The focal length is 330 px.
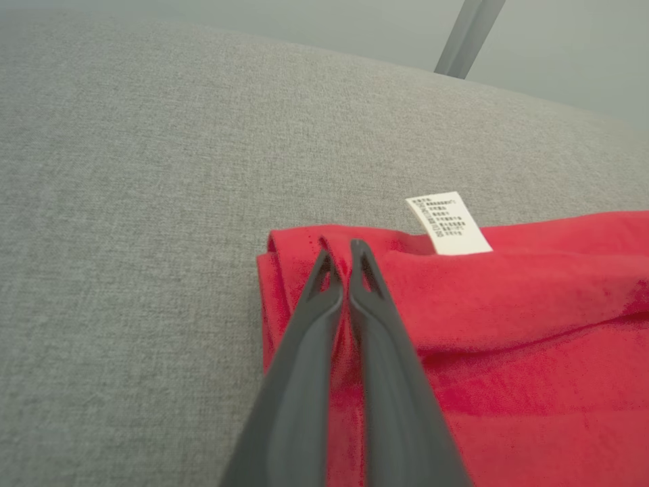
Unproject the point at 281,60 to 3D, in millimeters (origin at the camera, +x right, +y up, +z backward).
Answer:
(-36, 155, -273)

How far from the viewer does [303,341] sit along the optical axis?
0.068 meters

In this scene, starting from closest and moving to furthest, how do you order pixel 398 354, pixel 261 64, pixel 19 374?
1. pixel 398 354
2. pixel 19 374
3. pixel 261 64

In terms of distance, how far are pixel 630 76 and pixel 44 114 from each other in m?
0.981

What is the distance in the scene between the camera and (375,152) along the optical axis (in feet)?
0.682

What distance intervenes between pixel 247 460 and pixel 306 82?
0.256 meters

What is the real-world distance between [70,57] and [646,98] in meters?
1.036

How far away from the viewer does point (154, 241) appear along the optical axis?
140 mm

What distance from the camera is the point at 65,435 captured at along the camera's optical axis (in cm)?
9.8

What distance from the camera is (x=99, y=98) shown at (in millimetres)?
193

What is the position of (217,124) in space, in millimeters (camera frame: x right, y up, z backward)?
(-64, 72, -196)

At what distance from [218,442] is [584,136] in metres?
0.384

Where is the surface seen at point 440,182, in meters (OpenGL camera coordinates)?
(0.072, 0.038, -0.201)

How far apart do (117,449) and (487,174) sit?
0.772 feet

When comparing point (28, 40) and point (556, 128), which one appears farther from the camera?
point (556, 128)

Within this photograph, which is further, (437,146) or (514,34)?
(514,34)

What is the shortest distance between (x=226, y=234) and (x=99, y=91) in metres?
0.139

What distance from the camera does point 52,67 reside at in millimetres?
206

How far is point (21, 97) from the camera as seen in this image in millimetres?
183

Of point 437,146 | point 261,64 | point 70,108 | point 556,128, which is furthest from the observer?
point 556,128

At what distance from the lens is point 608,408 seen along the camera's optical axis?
0.130 metres

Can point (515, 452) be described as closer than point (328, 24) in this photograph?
Yes

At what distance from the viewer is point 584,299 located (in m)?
0.128
